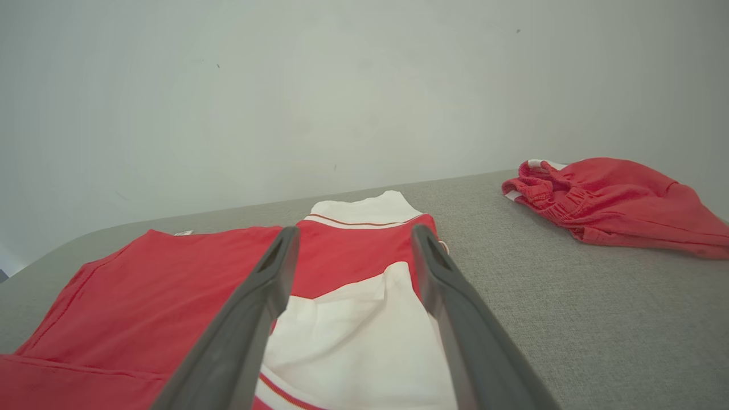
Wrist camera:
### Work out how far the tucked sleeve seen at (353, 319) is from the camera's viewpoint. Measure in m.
0.212 m

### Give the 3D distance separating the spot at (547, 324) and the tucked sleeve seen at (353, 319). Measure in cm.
14.1 cm

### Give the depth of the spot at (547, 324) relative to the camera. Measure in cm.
20.0 cm

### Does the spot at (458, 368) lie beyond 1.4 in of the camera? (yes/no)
yes

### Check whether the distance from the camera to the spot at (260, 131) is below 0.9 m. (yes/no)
yes

